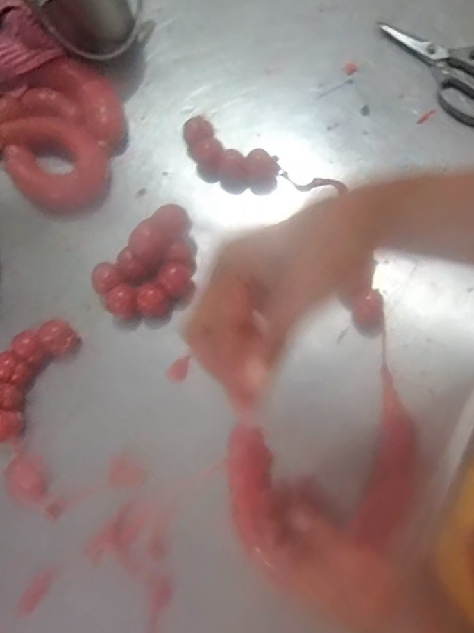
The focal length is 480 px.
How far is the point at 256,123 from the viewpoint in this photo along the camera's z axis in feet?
1.984

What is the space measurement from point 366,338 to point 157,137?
1.192 ft

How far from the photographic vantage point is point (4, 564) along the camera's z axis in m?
0.511

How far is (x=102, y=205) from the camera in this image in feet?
1.970

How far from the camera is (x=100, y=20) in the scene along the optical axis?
0.617 m

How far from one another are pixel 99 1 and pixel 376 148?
15.29 inches

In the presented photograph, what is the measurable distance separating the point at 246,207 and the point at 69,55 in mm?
286

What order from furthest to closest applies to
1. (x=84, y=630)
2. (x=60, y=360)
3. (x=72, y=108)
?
(x=72, y=108), (x=60, y=360), (x=84, y=630)

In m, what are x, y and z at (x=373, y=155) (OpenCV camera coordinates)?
(0.167, -0.196, 0.565)

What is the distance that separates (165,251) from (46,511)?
295mm

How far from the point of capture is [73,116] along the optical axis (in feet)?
2.025

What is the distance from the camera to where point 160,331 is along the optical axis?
53.1cm

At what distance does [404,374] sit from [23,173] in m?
0.502

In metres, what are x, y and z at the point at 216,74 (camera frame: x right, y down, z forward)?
(-0.024, -0.317, 0.630)

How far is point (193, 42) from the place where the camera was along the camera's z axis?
0.644m

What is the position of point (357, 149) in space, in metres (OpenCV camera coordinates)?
(0.148, -0.205, 0.575)

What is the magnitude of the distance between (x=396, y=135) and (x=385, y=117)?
29 mm

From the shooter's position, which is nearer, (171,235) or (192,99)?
(171,235)

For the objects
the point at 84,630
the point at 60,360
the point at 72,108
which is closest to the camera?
the point at 84,630

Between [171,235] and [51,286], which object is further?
[51,286]

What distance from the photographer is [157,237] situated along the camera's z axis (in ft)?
1.723

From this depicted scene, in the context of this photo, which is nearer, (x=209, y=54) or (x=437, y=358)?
(x=437, y=358)

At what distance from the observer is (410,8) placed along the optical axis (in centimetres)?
60.4
